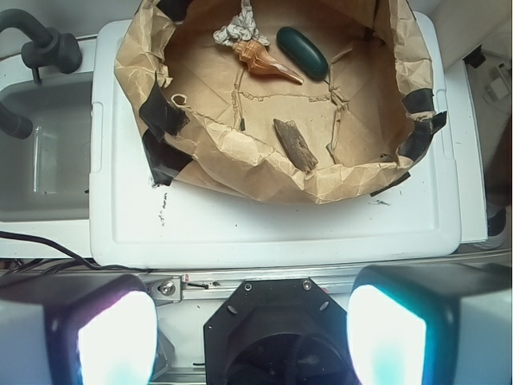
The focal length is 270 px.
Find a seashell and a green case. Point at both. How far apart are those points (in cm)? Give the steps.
Seashell: pixel (260, 57), depth ~ 28.4 cm
Green case: pixel (302, 52), depth ~ 28.7 cm
Difference in the image plane ~ 4.7 cm
Depth difference = 28.7 - 28.4 = 0.3 cm
Distance = sqrt(difference in the image plane**2 + depth difference**2) = sqrt(4.7**2 + 0.3**2) = 4.7 cm
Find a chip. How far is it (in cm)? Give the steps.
Position in the image: (293, 143)
Edges: (284, 150), (304, 138)
Size in the image = sqrt((304 - 284)**2 + (150 - 138)**2) = 23 px
True size ~ 2.5 cm
Depth = focal length * true size / size in the image = 270 * 2.5 / 23 = 29.3 cm
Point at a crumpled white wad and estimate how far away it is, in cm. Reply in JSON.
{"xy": [239, 30], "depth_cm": 27.8}
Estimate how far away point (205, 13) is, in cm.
28.3
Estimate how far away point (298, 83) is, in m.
0.30
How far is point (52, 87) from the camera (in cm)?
32.2
